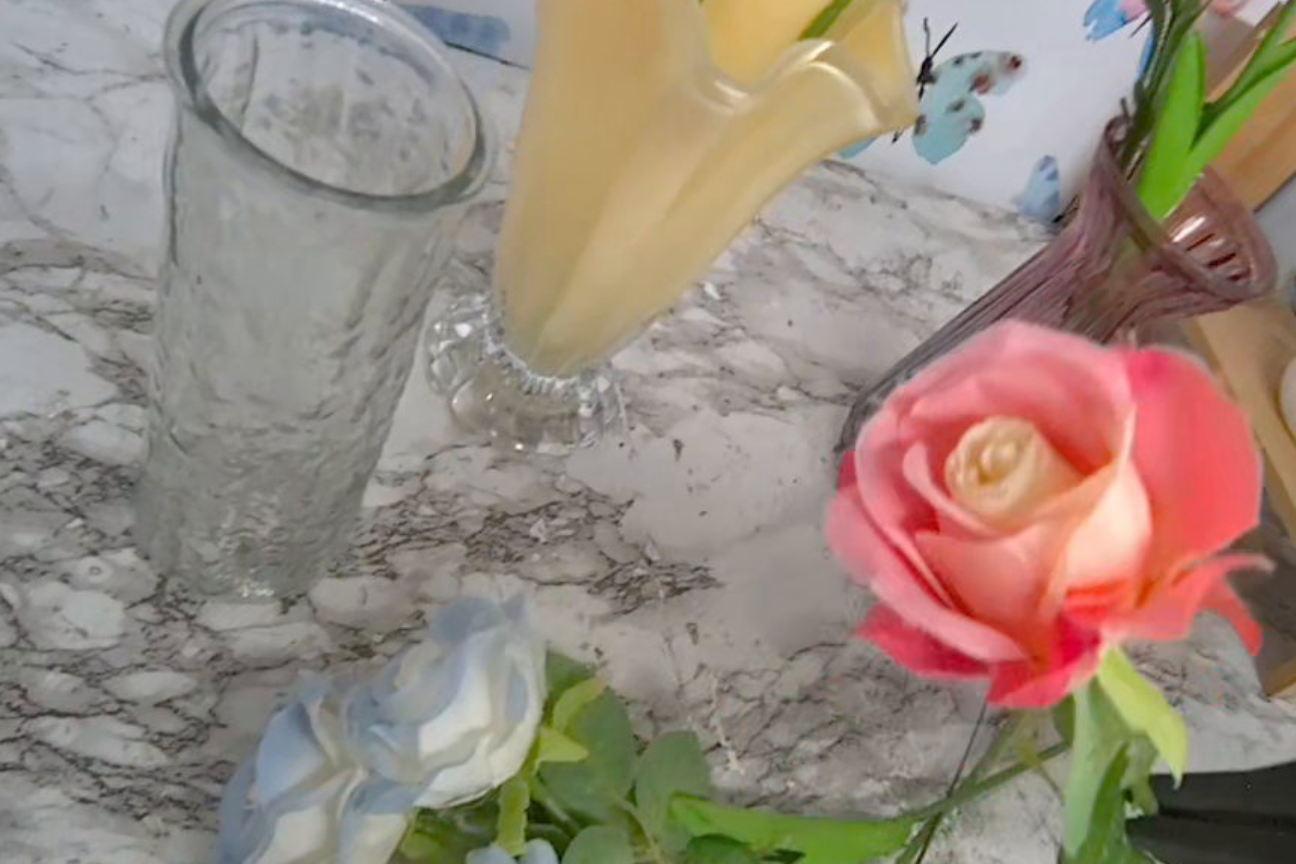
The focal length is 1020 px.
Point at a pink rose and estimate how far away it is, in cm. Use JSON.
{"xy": [1049, 477], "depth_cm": 17.2}
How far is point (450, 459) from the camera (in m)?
0.45
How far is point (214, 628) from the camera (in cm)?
36.4
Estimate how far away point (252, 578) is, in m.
0.36
